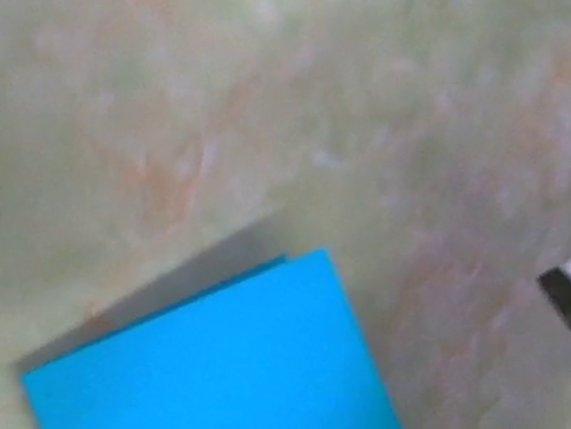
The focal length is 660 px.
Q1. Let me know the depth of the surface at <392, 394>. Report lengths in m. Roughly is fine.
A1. Estimated at 0.25 meters.

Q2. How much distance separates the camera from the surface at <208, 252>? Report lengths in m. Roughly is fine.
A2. I'd estimate 0.22 meters.

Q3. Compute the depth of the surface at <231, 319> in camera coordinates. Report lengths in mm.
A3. Roughly 198 millimeters.

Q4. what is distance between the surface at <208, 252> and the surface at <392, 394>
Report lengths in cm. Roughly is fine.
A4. Close to 9 centimeters.

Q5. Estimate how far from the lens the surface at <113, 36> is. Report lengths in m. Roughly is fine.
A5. About 0.22 meters from the camera.

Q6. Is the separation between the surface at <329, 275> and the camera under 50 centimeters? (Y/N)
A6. Y.

